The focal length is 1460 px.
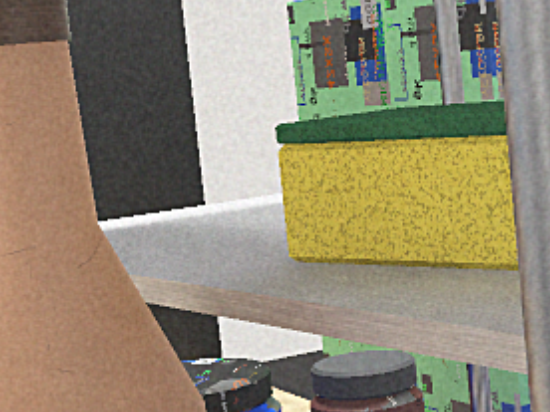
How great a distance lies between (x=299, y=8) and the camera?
3.153 ft

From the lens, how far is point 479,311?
31.9 centimetres

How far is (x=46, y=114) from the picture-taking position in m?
0.37

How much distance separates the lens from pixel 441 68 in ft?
2.35
